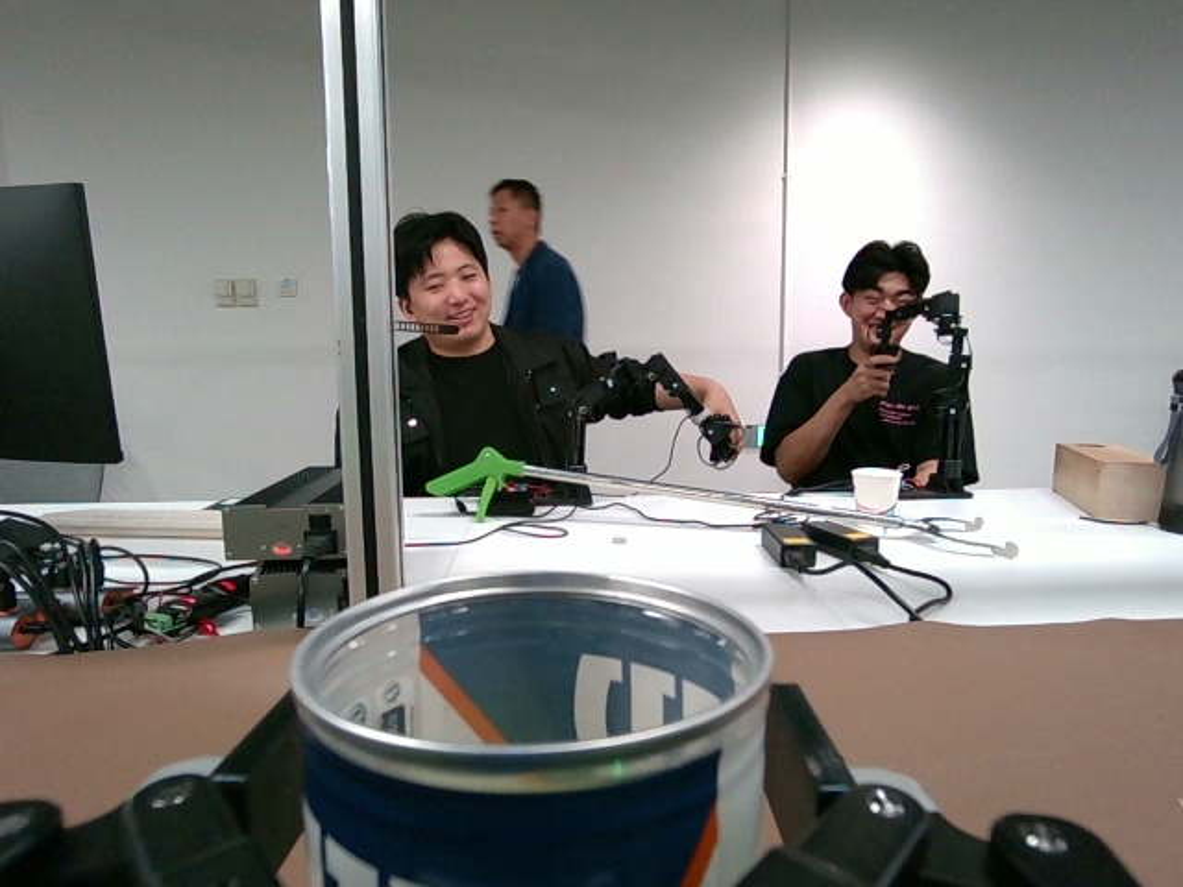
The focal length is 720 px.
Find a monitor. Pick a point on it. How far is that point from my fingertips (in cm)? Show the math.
Where the fingertips would meet: at (552, 722), depth ~ 16.4 cm
Monitor: at (56, 377), depth ~ 82.8 cm
Forward = object depth - fingertip depth = 82.8 - 16.4 = 66.4 cm
Right of the fingertips ~ -62.1 cm
Down from the fingertips ~ -14.8 cm
Distance = sqrt(forward**2 + right**2 + down**2) = sqrt(66.4**2 + (-62.1)**2 + (-14.8)**2) = 92.1 cm
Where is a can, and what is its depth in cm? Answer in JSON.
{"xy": [511, 729], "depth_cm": 14.6}
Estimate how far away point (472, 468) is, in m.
1.138
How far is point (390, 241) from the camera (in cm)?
54.7
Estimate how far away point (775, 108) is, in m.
3.379
